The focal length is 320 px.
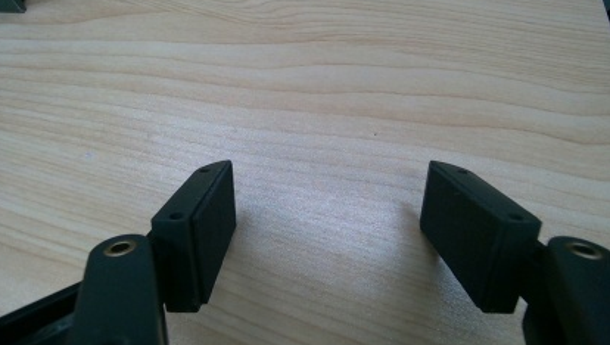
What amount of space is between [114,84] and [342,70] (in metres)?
0.099

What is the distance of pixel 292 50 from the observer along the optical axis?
0.147 meters

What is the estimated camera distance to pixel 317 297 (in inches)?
3.78

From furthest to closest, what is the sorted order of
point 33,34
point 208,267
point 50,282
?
point 33,34 > point 50,282 > point 208,267

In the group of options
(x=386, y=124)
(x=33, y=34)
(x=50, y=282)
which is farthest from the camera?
(x=33, y=34)

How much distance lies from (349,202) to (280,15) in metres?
0.104

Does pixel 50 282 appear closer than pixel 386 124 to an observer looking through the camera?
Yes

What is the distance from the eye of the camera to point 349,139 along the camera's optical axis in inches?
4.87

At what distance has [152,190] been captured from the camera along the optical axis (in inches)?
4.41

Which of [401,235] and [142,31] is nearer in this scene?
[401,235]

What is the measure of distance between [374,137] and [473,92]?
0.051 metres

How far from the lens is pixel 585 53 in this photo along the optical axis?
0.150m

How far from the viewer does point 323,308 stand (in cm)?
9.4

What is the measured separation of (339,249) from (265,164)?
0.040m

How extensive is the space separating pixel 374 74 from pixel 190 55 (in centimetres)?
8.3

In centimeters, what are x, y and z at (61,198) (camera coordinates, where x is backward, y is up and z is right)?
(-11.0, -0.9, -8.5)

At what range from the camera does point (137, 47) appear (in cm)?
14.7

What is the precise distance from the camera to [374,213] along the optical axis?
0.109 meters

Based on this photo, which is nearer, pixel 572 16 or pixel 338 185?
pixel 338 185

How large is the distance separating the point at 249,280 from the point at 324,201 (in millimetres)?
36

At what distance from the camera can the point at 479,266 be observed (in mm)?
70

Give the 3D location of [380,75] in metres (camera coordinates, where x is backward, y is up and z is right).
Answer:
(-0.140, 0.042, 0.033)

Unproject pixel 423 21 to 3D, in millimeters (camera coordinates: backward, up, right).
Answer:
(-158, 75, 59)
